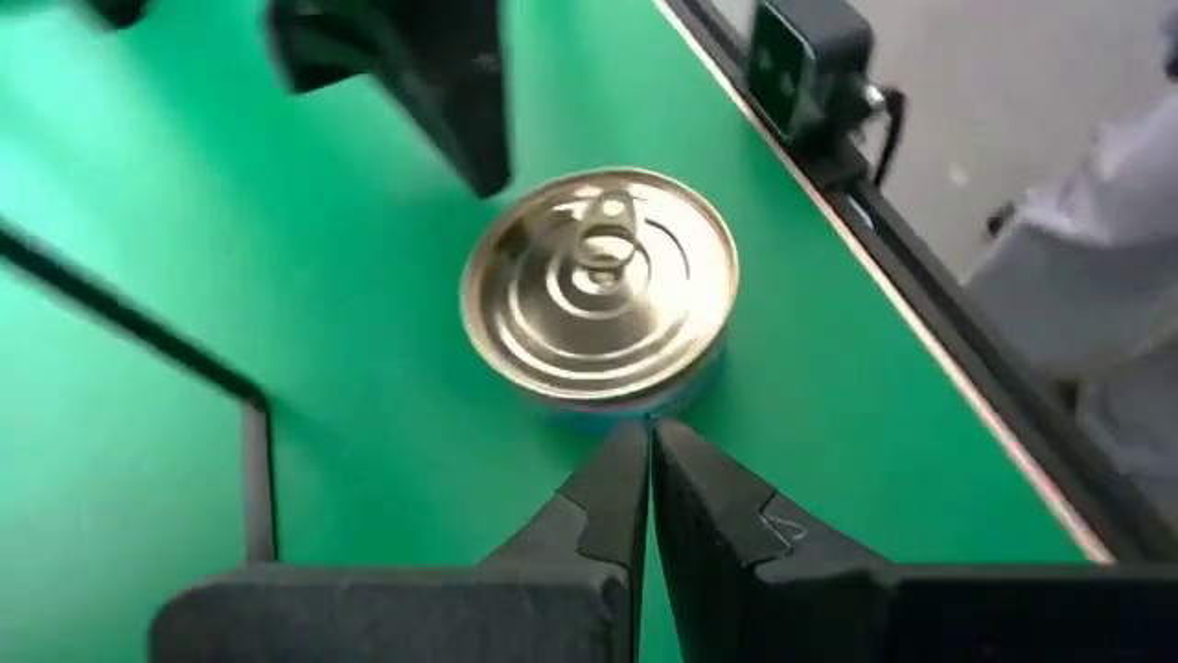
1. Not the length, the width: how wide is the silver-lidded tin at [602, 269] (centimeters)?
Somewhere near 8.0 cm.
